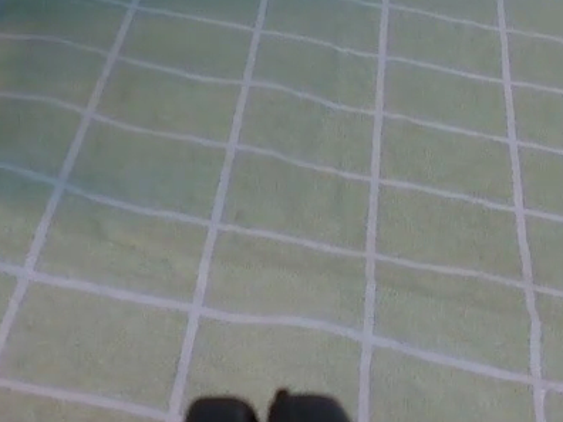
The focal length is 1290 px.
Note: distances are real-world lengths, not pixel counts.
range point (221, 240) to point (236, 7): 6 inches.
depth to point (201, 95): 18 inches.
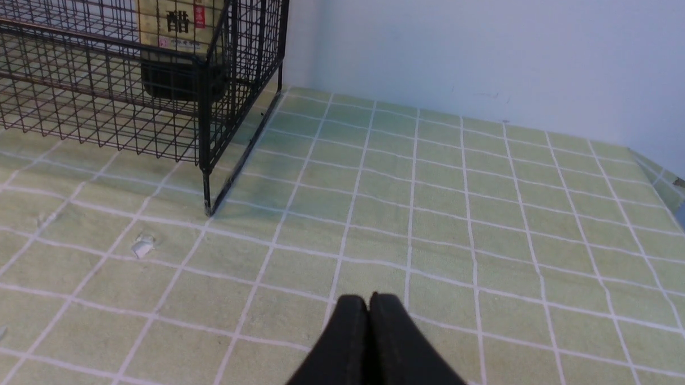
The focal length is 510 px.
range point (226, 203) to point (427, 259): 6 inches.
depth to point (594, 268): 16 inches.
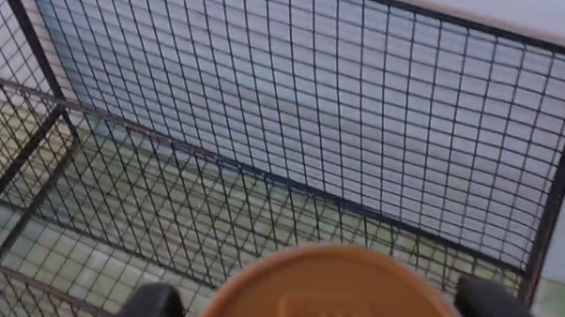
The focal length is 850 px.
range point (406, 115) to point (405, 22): 3 inches.
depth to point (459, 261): 23 inches.
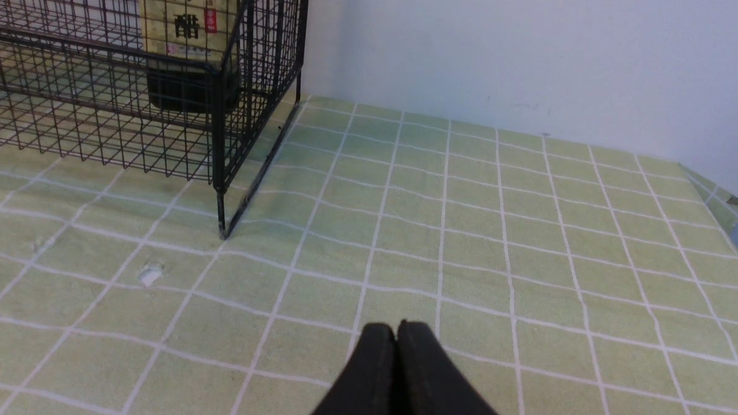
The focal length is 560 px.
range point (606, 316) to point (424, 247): 5 inches.
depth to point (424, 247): 16 inches.
